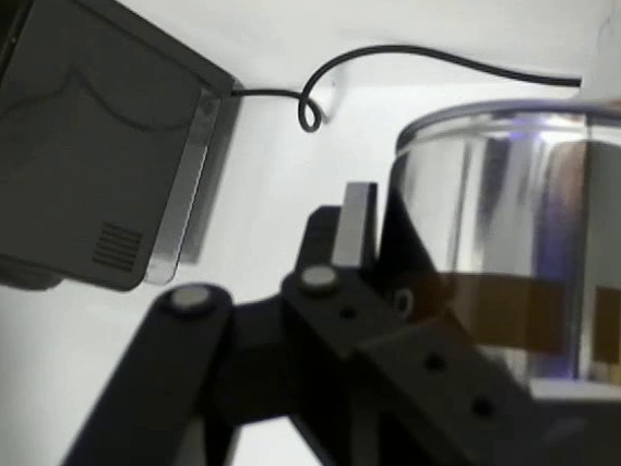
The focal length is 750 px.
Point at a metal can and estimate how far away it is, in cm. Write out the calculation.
Pixel: (563, 200)
Edges: (555, 379), (569, 101)
Span in the image = √((569 - 555)² + (379 - 101)²) = 278 px
Actual span ≈ 5.0 cm
Depth = focal length × actual span / span in the image = 750 × 5.0 / 278 = 13.5 cm
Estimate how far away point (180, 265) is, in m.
0.785
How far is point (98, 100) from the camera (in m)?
0.658
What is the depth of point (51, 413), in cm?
80.3
